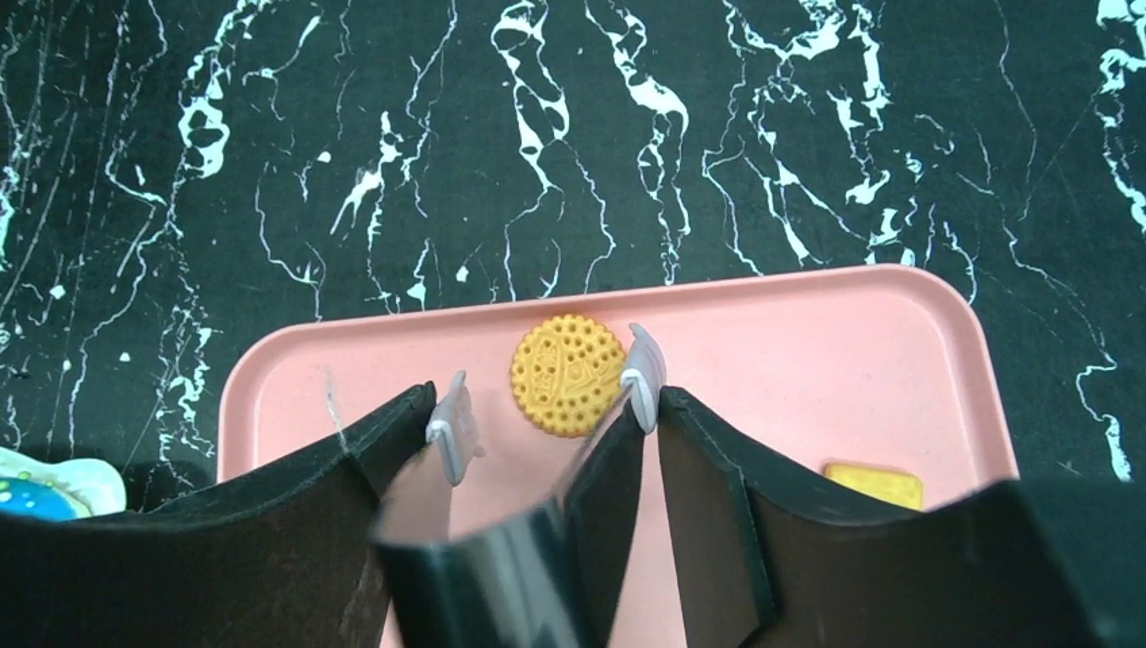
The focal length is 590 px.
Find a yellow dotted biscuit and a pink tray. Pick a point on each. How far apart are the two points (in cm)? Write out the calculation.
Yellow dotted biscuit: pixel (566, 365), depth ≈ 23.3 cm
Pink tray: pixel (833, 357), depth ≈ 23.8 cm
Difference in the image plane ≈ 10.8 cm
Depth difference = 23.8 - 23.3 = 0.5 cm
Straight-line distance = sqrt(difference in the image plane^2 + depth difference^2) = sqrt(10.8^2 + 0.5^2) = 10.8 cm
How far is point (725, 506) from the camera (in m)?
0.085
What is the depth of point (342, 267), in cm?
26.3
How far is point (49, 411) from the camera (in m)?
0.255
